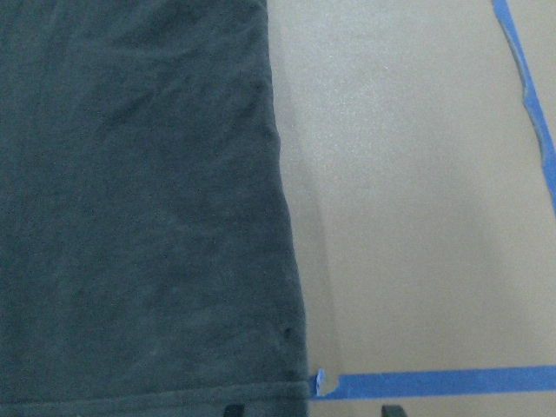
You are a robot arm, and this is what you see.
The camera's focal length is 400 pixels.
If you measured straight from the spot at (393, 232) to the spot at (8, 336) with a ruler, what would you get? I'd say 18.2 cm.
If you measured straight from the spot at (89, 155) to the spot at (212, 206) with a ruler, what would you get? I'd say 7.3 cm.
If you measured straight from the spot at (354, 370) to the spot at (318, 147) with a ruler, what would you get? I'd say 11.1 cm.
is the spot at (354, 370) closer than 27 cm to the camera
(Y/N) Y
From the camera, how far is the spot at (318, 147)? The spot at (318, 147) sits about 21.3 cm away.
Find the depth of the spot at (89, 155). Around 21.0 cm.
